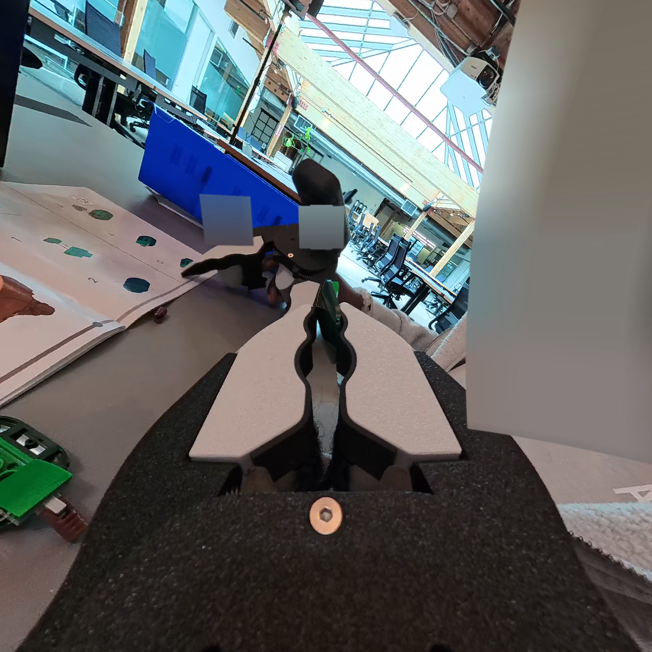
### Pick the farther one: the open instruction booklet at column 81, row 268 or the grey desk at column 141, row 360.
The open instruction booklet.

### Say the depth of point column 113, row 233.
~11.0 in.

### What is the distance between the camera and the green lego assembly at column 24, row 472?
~3.9 in.

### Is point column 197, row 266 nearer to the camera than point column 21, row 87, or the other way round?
Point column 197, row 266.

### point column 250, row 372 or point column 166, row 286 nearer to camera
Point column 250, row 372.

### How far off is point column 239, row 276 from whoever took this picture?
~12.8 in.

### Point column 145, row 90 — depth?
~100.2 in.

